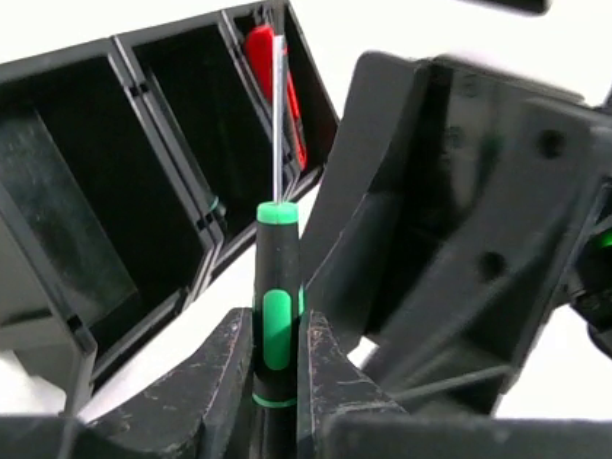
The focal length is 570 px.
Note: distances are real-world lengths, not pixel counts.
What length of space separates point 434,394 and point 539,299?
4.1 centimetres

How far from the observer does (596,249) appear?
0.796 ft

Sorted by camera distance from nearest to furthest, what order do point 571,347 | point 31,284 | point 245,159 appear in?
point 31,284 < point 245,159 < point 571,347

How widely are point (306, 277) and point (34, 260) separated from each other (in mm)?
163

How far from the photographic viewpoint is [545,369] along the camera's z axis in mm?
753

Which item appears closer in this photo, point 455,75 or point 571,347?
point 455,75

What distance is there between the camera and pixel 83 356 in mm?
276

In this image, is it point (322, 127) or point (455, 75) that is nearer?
point (455, 75)

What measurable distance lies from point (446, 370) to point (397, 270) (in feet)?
0.128

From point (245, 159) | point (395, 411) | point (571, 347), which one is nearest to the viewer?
point (395, 411)

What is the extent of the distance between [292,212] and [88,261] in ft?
0.938

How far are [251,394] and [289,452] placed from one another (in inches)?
0.73

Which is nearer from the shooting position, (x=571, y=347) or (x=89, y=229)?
(x=89, y=229)

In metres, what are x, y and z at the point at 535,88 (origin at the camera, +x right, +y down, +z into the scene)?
(0.062, -0.038, 0.157)

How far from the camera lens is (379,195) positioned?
173 mm

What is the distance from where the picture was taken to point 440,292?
0.497 feet

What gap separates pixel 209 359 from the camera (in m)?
0.105

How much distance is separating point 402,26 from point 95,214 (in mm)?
527

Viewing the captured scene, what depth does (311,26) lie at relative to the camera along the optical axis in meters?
0.747

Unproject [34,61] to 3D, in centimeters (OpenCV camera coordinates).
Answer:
(-13.7, -8.4, 28.9)

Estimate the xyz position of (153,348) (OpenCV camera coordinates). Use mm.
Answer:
(-111, 87, 410)

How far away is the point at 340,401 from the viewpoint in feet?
0.281

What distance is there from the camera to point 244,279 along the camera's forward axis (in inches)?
20.17
